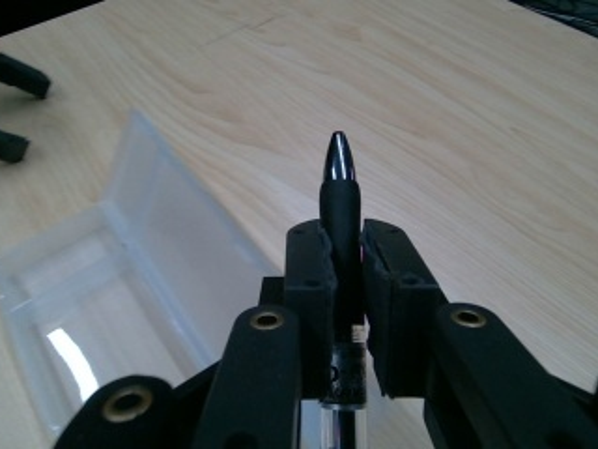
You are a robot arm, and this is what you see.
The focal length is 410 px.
Q: How far apart are point <516, 236> and point <597, 335> in real space, point to point?
(A) 3 cm (B) 7 cm
A: (B) 7 cm
Q: How far apart are point <161, 219> and point <223, 167> in real space, point to point?
(A) 4 cm (B) 6 cm
A: (B) 6 cm
Q: How far apart are point <116, 332> and point <223, 135> in real space, point to point?
(A) 17 cm (B) 34 cm (C) 66 cm (D) 132 cm
A: (A) 17 cm
Q: From the camera's point of view, which is nearer: point <116, 332> or point <223, 167>?
(A) point <116, 332> (B) point <223, 167>
A: (A) point <116, 332>
Q: Is the camera more than 5 cm away from point <397, 337>?
(A) No (B) Yes
A: (B) Yes
Q: Which of these is closer to the viewer: point <223, 135> or point <516, 236>?
(A) point <516, 236> (B) point <223, 135>
A: (A) point <516, 236>
Q: Tell me which of point <161, 219> and point <597, 335> is more distant from the lens.
(A) point <161, 219> (B) point <597, 335>
A: (A) point <161, 219>
